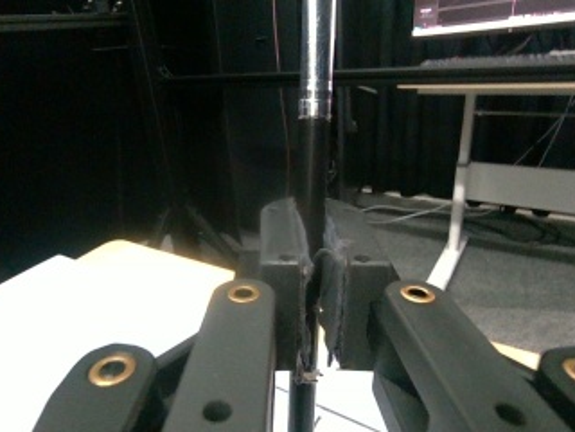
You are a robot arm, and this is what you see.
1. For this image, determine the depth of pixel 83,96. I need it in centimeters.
116.0 centimeters
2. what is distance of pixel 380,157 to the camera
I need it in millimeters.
2161 millimeters
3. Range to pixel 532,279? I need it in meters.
1.478 meters
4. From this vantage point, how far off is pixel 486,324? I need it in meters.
1.280 meters
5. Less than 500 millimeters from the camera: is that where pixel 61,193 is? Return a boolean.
False
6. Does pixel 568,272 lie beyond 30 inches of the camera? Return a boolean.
True
